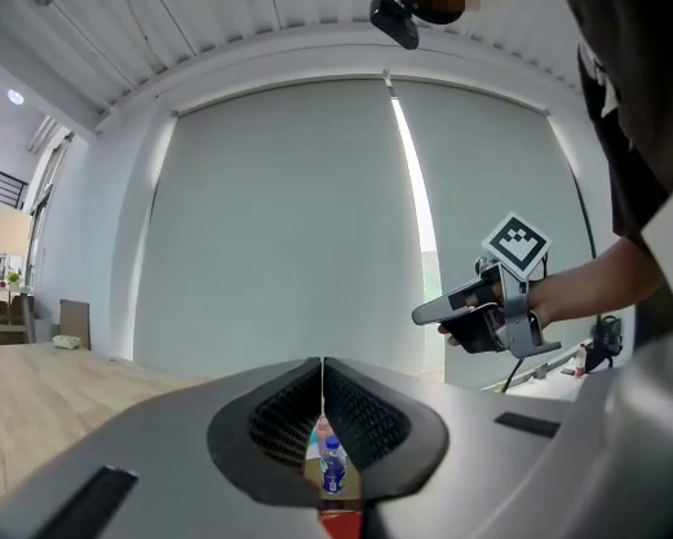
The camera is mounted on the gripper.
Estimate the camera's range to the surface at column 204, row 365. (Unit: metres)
0.890 metres, roughly.

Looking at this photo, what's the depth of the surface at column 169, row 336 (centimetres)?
Its depth is about 89.9 centimetres.

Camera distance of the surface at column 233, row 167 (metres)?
Around 1.009 metres.

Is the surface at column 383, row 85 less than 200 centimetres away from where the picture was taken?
Yes

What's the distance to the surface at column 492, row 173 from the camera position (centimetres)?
Depth: 98.1 centimetres.

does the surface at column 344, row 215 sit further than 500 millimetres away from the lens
Yes

